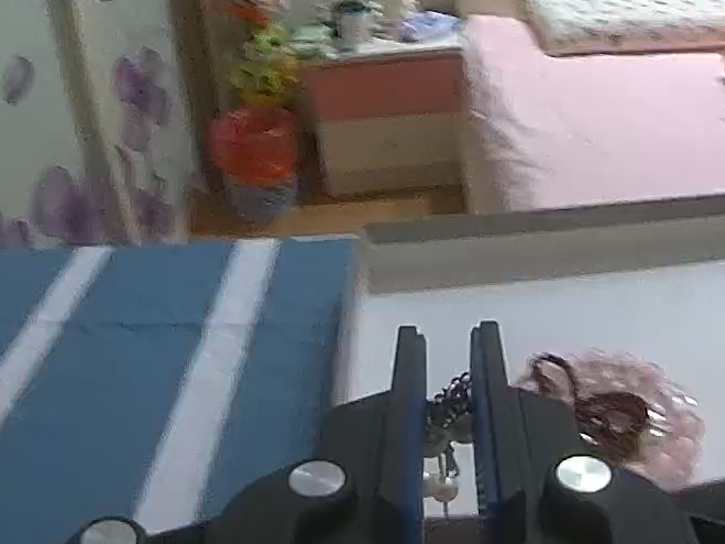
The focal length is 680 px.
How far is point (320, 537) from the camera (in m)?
0.071
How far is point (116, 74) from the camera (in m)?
1.526
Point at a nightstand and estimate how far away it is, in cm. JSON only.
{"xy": [385, 101], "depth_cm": 196.0}
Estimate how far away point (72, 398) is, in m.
0.304
